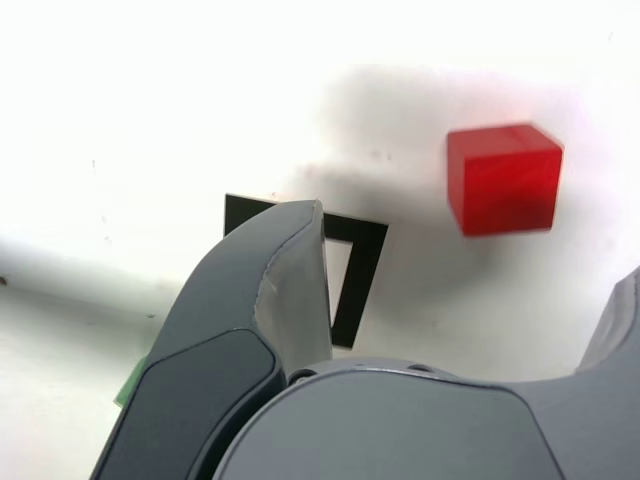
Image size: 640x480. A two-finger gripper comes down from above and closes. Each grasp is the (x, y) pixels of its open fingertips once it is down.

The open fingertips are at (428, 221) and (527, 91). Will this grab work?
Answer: Yes

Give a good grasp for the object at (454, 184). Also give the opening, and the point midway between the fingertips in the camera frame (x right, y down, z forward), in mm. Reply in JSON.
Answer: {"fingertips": [[483, 239], [493, 89]], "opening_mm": 80, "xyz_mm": [86, -35, 196]}

